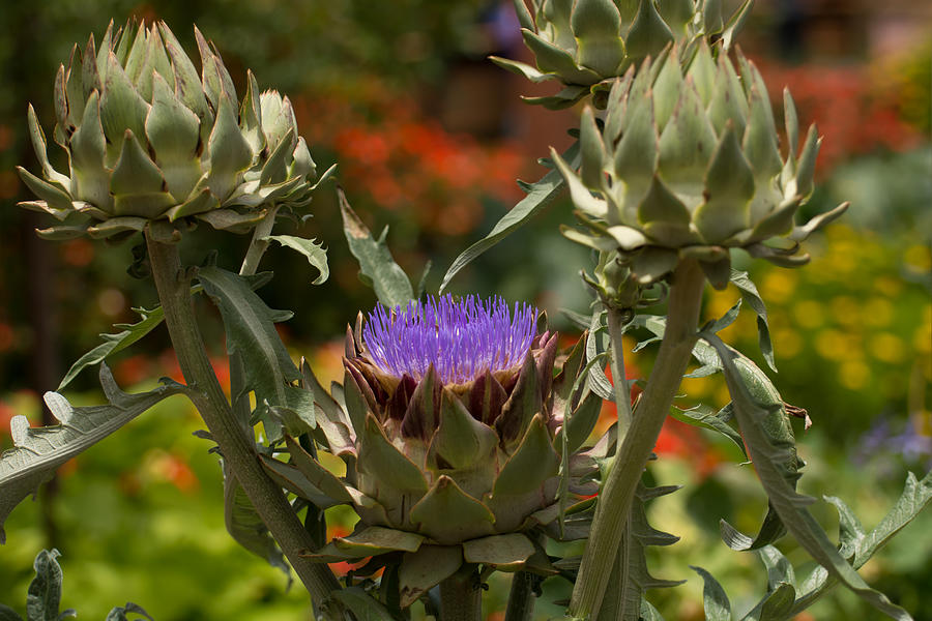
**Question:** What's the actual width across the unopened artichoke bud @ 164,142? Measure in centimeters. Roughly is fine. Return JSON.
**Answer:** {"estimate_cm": 10}

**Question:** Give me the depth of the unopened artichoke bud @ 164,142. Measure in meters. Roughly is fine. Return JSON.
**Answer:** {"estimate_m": 0.50}

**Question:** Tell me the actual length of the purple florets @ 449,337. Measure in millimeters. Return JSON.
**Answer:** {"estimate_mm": 66}

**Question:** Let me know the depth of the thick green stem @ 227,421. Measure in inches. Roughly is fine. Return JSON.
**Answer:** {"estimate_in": 20}

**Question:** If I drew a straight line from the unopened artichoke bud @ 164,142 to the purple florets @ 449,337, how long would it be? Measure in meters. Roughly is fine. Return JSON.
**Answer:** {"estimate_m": 0.13}

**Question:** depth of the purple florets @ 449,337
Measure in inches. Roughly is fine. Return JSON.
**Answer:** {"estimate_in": 22}

